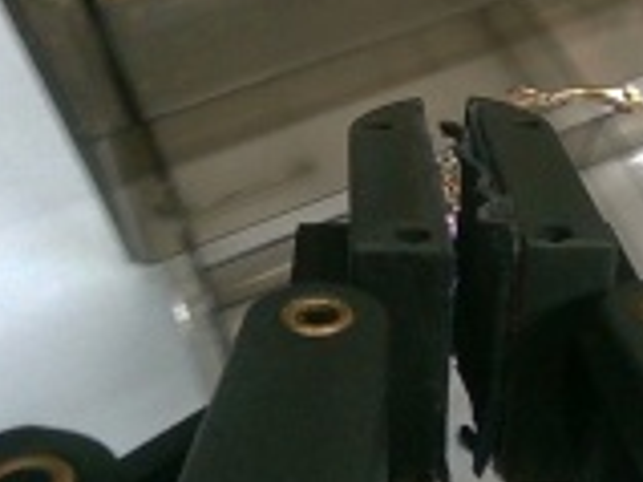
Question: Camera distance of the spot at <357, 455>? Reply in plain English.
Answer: Depth: 5.9 centimeters.

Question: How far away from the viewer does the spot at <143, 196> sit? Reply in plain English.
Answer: I'd say 14.4 centimeters.

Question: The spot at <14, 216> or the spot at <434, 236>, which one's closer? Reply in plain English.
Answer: the spot at <434, 236>

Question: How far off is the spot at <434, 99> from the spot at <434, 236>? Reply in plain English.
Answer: Close to 10.3 centimeters.

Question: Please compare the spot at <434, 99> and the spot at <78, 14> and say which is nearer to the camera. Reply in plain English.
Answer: The spot at <78, 14> is nearer the lens.

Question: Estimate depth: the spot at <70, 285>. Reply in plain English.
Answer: About 16.4 centimeters.

